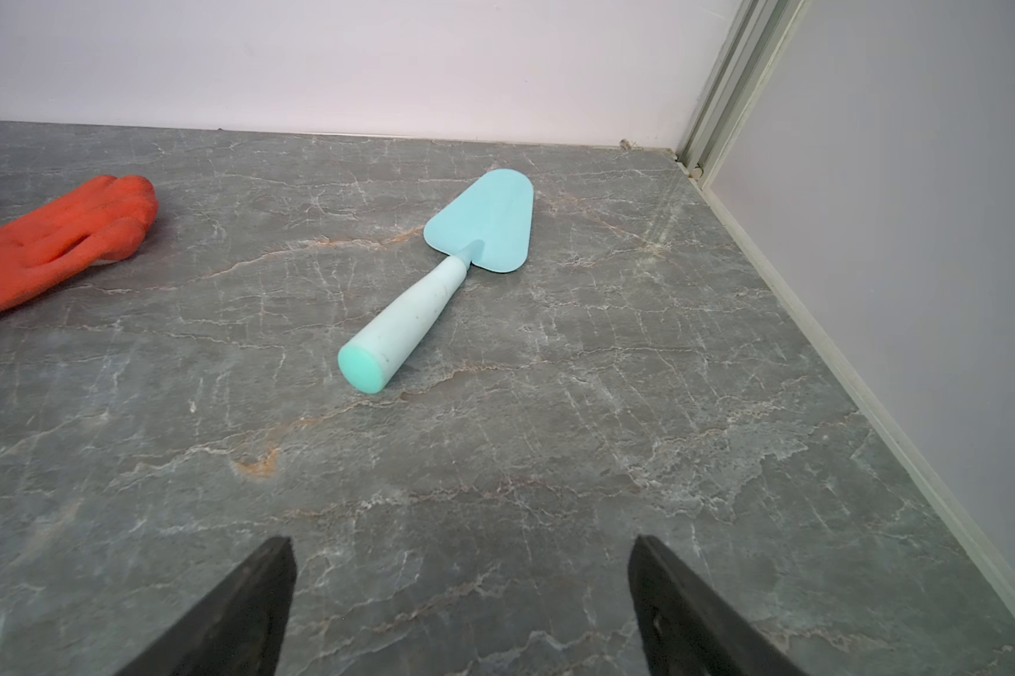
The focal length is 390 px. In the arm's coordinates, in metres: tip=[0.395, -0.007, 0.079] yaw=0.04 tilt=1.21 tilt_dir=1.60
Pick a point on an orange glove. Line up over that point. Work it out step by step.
Orange glove: pixel (17, 255)
Going straight down, the gripper lands at: (453, 617)
Offset right in the picture ≈ -0.261 m
Offset up in the picture ≈ 0.161 m
Picture right, in the arm's axes = (cos(yaw), sin(yaw)) = (cos(0.04), sin(0.04)) = (0.999, 0.040)
Picture up, in the arm's axes = (-sin(yaw), cos(yaw)) = (-0.040, 0.999)
Move = offset right × picture right + offset up × picture up = -0.261 × (0.999, 0.040) + 0.161 × (-0.040, 0.999) = (-0.267, 0.150) m
Goal = tip + move = (0.395, -0.007) + (-0.267, 0.150) = (0.128, 0.143) m
Length of the move = √((-0.267)² + 0.150²) = 0.306 m
Lined up already (within 0.02 m)? 0.306 ≥ 0.02, so no
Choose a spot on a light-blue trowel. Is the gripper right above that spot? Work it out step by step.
Light-blue trowel: pixel (460, 260)
Going straight down, the gripper lands at: (453, 617)
Offset right in the picture ≈ 0.001 m
Offset up in the picture ≈ 0.173 m
Picture right, in the arm's axes = (cos(yaw), sin(yaw)) = (cos(0.04), sin(0.04)) = (0.999, 0.040)
Picture up, in the arm's axes = (-sin(yaw), cos(yaw)) = (-0.040, 0.999)
Move = offset right × picture right + offset up × picture up = 0.001 × (0.999, 0.040) + 0.173 × (-0.040, 0.999) = (-0.006, 0.173) m
Goal = tip + move = (0.395, -0.007) + (-0.006, 0.173) = (0.389, 0.166) m
Length of the move = √((-0.006)² + 0.173²) = 0.173 m
Lined up (within 0.02 m)? 0.173 ≥ 0.02, so no
